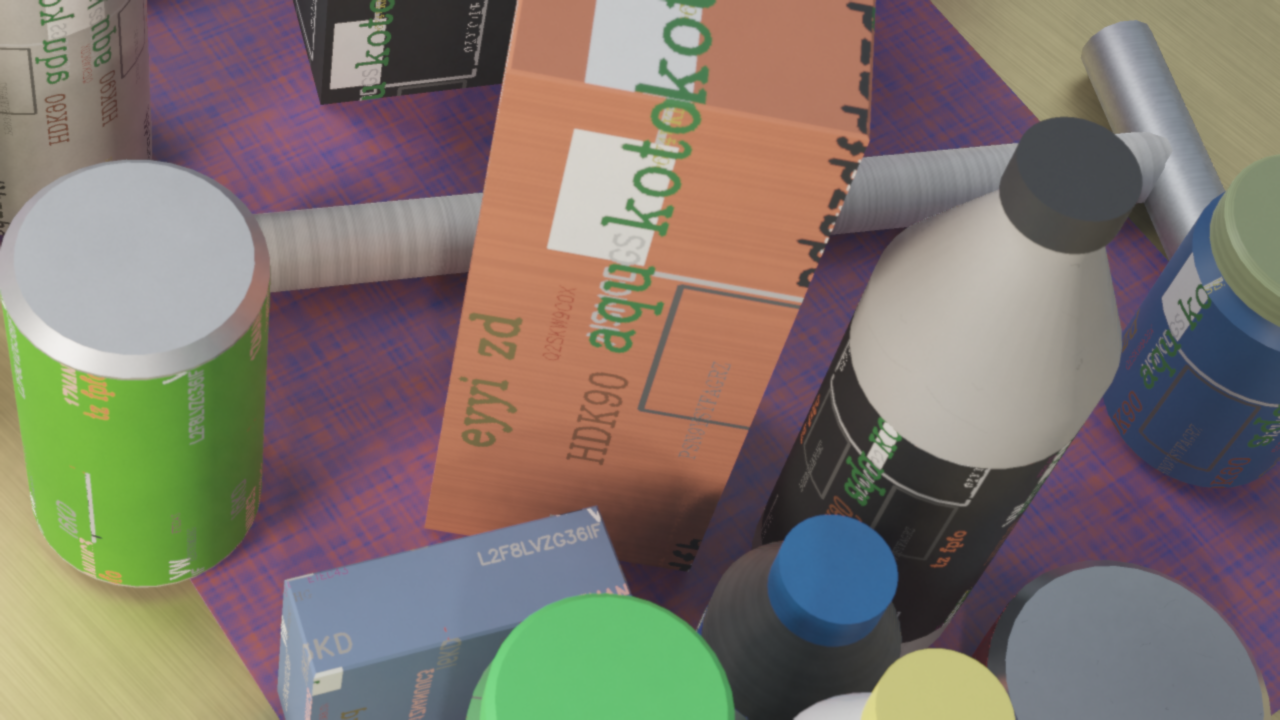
The camera sees the spot at (499, 399) at a depth of 569mm.
The camera sees the bottle located at (805, 619) at a depth of 517mm.
The camera sees the spot at (760, 705) at a depth of 537mm.
The camera sees the box located at (644, 256) at a depth of 509mm.
The camera sees the spot at (526, 645) at a depth of 481mm.
The camera sees the spot at (755, 148) at a depth of 471mm.
